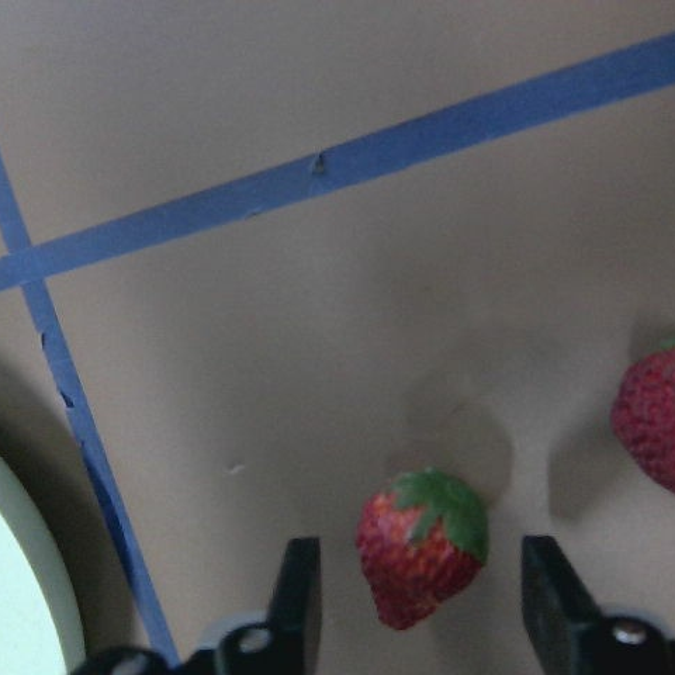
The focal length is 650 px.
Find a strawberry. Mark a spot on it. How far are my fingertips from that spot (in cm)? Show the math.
Where the fingertips would meet: pixel (419, 575), depth ~ 16.0 cm
Strawberry: pixel (422, 526), depth ~ 15.1 cm
Forward = object depth - fingertip depth = 15.1 - 16.0 = -0.9 cm
Right of the fingertips ~ 0.0 cm
Down from the fingertips ~ -1.5 cm
Straight-line distance = sqrt(forward**2 + right**2 + down**2) = sqrt((-0.9)**2 + 0.0**2 + (-1.5)**2) = 1.7 cm
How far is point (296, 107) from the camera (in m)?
0.158
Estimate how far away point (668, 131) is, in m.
0.134
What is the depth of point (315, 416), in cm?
17.5
